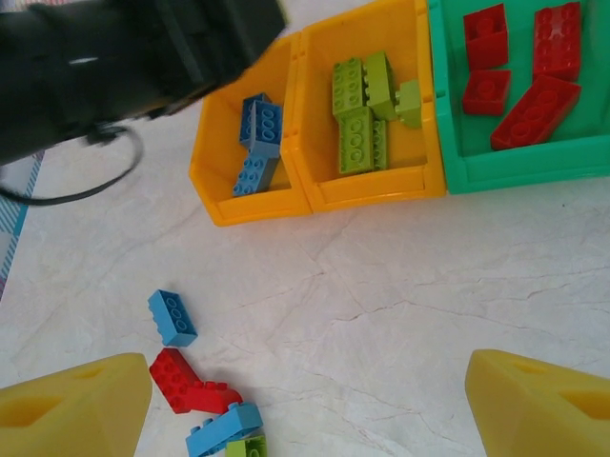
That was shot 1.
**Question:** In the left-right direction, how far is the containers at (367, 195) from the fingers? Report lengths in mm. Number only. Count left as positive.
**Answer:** -55

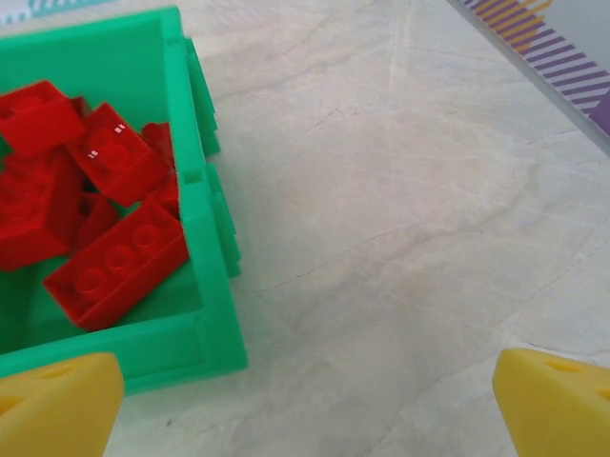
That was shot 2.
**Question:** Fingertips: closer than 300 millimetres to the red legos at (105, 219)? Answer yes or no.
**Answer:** yes

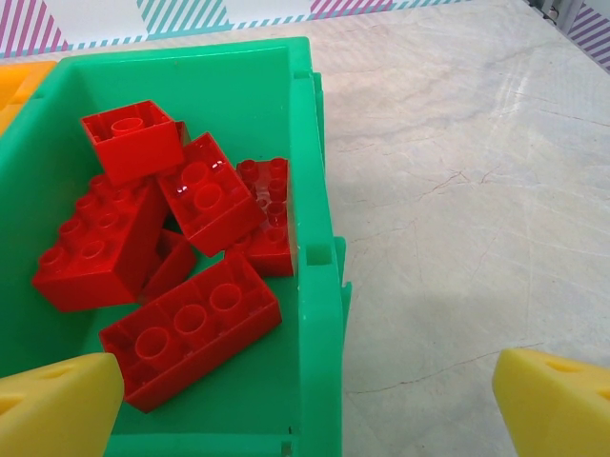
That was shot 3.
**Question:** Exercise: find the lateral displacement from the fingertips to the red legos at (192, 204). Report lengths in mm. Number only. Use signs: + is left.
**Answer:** 48

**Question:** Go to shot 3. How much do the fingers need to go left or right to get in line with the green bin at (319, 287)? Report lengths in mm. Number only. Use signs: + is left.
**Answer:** -3

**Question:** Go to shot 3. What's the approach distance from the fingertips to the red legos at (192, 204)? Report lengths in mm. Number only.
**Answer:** 81

